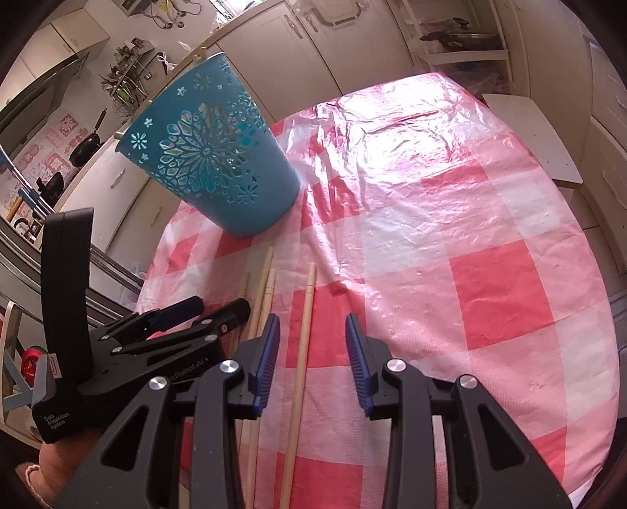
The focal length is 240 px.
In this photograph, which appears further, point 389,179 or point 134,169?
point 134,169

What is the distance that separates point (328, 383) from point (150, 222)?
1.388 meters

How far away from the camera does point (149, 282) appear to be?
32.1 centimetres

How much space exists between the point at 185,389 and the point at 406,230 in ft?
0.531

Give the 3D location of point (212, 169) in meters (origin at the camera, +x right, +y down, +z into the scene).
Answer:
(-0.082, -0.076, 0.174)

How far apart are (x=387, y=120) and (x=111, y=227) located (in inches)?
49.06

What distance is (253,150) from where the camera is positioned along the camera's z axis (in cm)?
18.7

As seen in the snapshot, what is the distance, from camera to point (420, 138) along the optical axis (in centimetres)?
20.5

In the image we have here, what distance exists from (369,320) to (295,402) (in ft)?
0.229

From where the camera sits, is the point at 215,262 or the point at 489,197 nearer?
the point at 489,197

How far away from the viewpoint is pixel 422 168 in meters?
0.185

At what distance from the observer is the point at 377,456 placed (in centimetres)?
9.3

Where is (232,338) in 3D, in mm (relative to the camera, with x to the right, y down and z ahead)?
(-67, 63, 186)

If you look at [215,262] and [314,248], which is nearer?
[314,248]

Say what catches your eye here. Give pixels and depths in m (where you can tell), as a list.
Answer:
- shelf rack (467, 57)
- basket (212, 165): 0.171 m

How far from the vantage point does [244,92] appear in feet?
0.542

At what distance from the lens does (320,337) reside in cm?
15.2

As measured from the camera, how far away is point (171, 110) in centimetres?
12.3
